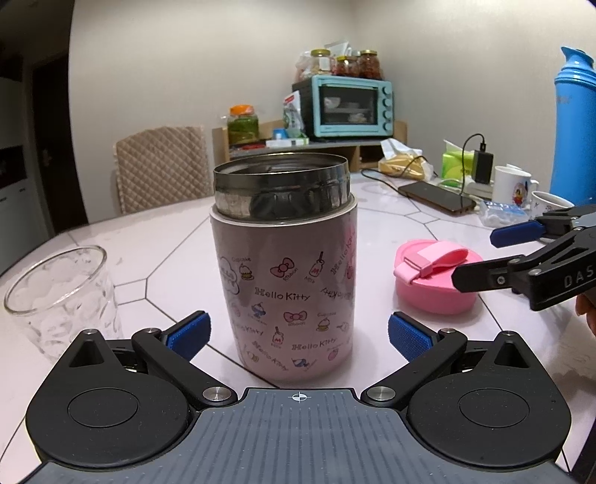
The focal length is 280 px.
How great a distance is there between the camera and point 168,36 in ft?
3.046

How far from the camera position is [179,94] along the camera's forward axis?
3.526 ft

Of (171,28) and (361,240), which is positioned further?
(171,28)

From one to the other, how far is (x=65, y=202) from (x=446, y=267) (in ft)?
5.292

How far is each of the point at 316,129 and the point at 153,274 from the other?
3.355 feet

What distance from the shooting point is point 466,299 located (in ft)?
0.634

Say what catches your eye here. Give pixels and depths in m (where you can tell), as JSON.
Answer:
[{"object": "pink Hello Kitty bottle", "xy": [287, 283], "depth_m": 0.134}, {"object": "blue thermos", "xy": [575, 130]}, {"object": "empty glass cup", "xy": [61, 286]}]

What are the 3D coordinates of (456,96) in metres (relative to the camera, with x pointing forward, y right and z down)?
(0.883, 0.637, -0.609)

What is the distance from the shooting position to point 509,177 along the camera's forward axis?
0.387m

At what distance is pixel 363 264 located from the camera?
0.296 metres

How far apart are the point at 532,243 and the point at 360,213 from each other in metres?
0.287

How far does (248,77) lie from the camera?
1.164m

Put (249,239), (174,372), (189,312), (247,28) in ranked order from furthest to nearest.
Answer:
(247,28) → (189,312) → (249,239) → (174,372)

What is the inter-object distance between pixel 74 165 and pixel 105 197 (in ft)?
0.872

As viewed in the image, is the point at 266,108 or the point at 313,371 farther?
the point at 266,108

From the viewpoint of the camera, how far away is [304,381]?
166 millimetres

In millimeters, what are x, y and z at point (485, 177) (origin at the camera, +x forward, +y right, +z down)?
(469, 383, -141)

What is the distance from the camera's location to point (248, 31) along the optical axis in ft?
3.490
